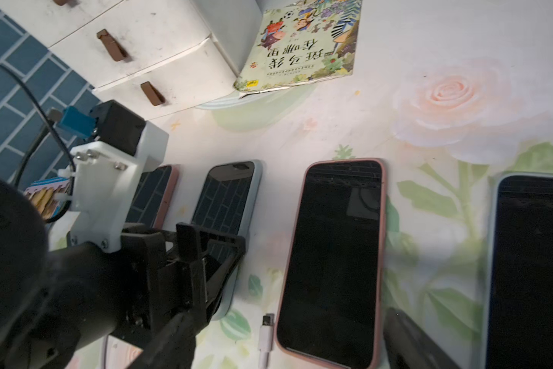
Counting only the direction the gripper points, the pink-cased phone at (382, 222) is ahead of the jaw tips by 100 mm.
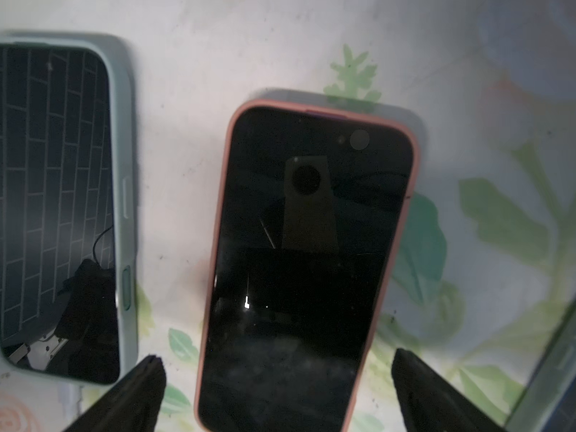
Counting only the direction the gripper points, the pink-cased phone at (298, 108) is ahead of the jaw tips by 39 mm.
